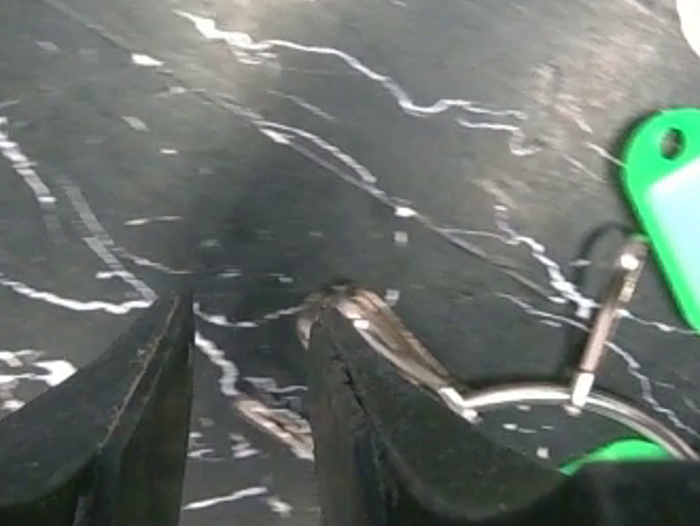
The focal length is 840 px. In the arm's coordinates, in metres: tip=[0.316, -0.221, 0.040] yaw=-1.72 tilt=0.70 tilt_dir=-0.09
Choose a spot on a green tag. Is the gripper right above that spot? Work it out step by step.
Green tag: at (694, 196)
Spot straight below the gripper: (249, 286)
Offset right in the picture ≈ 0.085 m
Offset up in the picture ≈ 0.020 m
Picture right, in the arm's axes = (cos(yaw), sin(yaw)) = (cos(-1.72), sin(-1.72)) = (-0.149, -0.989)
Picture up, in the arm's axes = (-sin(yaw), cos(yaw)) = (0.989, -0.149)
Move = offset right * picture right + offset up * picture up = 0.085 * (-0.149, -0.989) + 0.020 * (0.989, -0.149) = (0.007, -0.087) m
Target = tip + move = (0.316, -0.221) + (0.007, -0.087) = (0.323, -0.308) m
Distance to move = sqrt(0.007^2 + (-0.087)^2) = 0.087 m
Lined up (within 0.02 m)? 0.087 >= 0.02, so no
